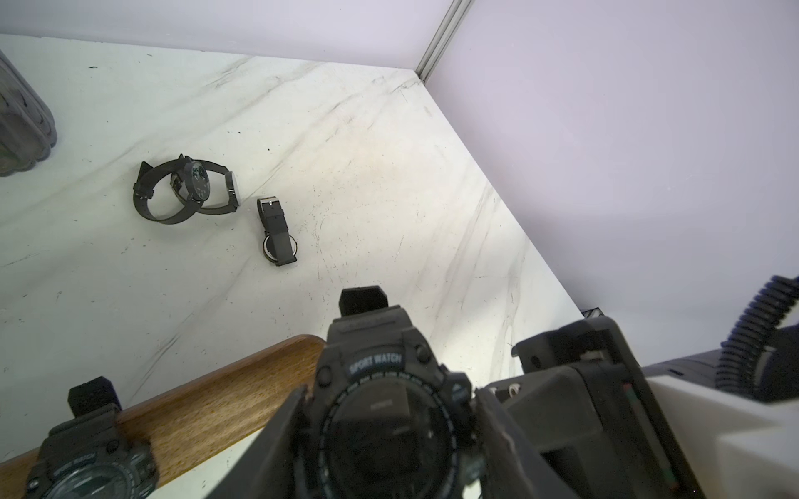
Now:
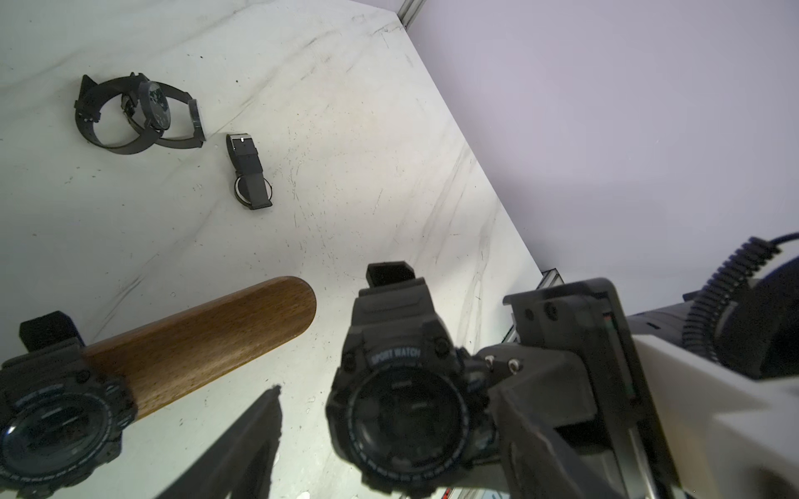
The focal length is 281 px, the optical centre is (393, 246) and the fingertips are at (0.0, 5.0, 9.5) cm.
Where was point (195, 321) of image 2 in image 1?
[217, 385]
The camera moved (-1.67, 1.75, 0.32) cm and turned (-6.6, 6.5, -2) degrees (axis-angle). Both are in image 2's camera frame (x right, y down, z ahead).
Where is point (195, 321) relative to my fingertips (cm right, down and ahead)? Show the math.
Same point in image 1: (217, 385)
Lens distortion: small, but non-square pixels can throw off triangulation
Depth ≈ 19.1 cm
Right of the camera ≈ -13.4 cm
Down from the camera ≈ 4.8 cm
Offset = (right, down, depth) - fingertips = (-13.4, 4.8, 19.1) - (0.0, 5.0, 9.5) = (-13.4, -0.2, 9.6) cm
Between the fingers? no
